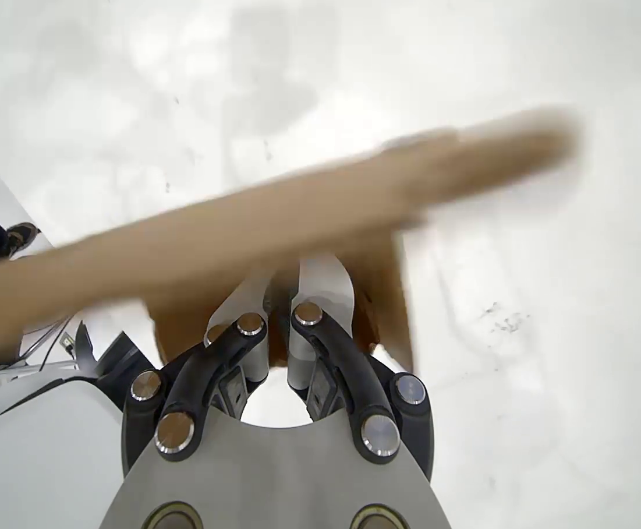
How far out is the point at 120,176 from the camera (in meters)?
0.222

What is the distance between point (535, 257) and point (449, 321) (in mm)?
67

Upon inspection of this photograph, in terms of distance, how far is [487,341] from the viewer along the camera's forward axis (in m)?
0.204

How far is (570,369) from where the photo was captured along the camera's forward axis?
0.647ft

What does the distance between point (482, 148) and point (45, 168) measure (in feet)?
1.234

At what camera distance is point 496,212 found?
0.177 meters

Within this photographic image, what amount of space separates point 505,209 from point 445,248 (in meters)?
0.041

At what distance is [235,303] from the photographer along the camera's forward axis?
93 millimetres

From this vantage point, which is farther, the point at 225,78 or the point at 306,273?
the point at 225,78

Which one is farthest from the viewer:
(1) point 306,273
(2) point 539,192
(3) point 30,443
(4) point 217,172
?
(3) point 30,443

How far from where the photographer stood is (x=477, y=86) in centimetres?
15.7

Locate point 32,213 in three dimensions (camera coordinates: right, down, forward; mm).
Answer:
(-314, -53, 259)

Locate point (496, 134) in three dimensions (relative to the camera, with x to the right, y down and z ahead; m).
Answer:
(0.099, -0.073, 0.163)

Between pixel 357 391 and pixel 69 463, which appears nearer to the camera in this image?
pixel 357 391

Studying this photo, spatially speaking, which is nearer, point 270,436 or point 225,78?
point 270,436

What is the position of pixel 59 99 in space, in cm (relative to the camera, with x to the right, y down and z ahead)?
(-23.5, -14.7, 20.8)

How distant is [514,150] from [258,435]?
19.0 centimetres

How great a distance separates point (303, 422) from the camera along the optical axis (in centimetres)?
26.1

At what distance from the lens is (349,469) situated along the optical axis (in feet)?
0.191

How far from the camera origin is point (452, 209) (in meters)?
0.181

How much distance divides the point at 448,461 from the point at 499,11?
12.26 inches

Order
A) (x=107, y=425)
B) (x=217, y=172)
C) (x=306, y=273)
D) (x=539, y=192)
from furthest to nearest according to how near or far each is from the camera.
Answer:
(x=107, y=425), (x=217, y=172), (x=539, y=192), (x=306, y=273)

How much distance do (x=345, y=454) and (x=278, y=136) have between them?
18.2 centimetres
